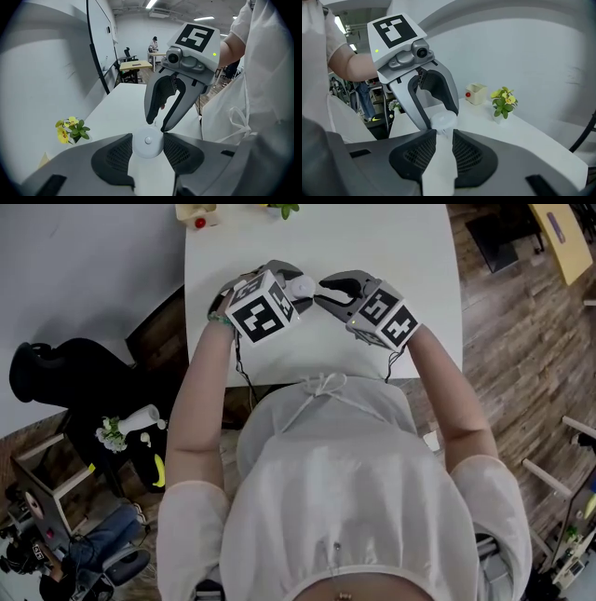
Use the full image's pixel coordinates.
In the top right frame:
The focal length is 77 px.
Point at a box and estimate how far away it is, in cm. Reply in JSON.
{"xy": [475, 93], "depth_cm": 43.8}
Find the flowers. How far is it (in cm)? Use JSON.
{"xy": [503, 101], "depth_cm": 25.7}
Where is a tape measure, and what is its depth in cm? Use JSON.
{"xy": [444, 120], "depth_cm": 12.7}
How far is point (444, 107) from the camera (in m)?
0.48
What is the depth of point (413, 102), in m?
0.12
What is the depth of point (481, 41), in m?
0.52
